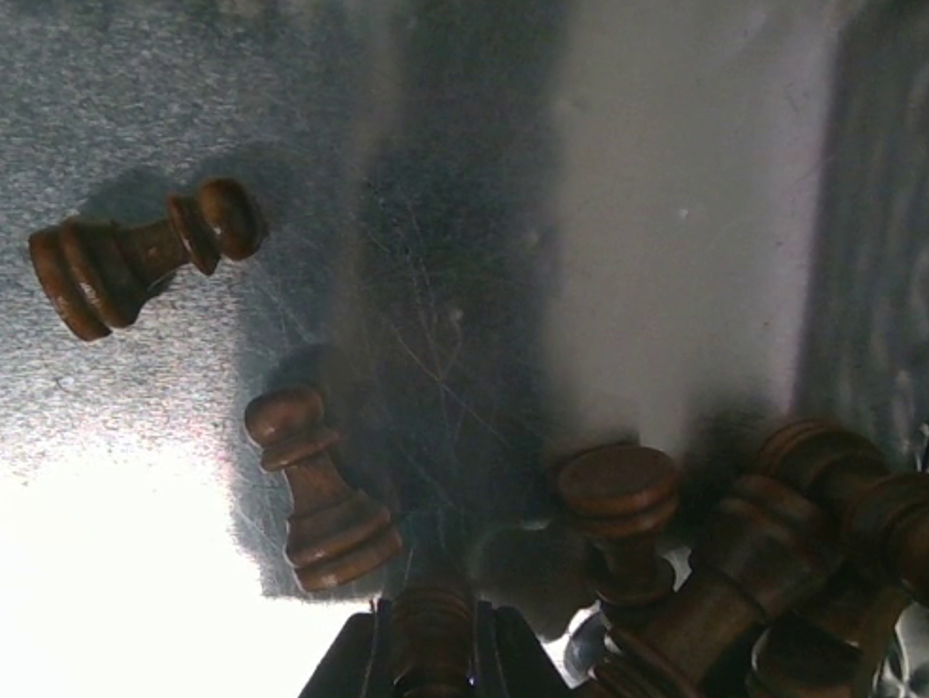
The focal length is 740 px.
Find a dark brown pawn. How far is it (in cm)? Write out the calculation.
Position in the image: (98, 268)
Endpoints: (46, 293), (256, 209)
Span in the image = √((256 − 46)² + (293 − 209)²) = 226 px
Physical span ≈ 2.8 cm
Distance from the camera = focal length × physical span ÷ span in the image = 740 × 2.8 ÷ 226 = 9.2 cm
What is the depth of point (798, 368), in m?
0.109
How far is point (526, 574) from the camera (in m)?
0.115
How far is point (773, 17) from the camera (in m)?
0.099
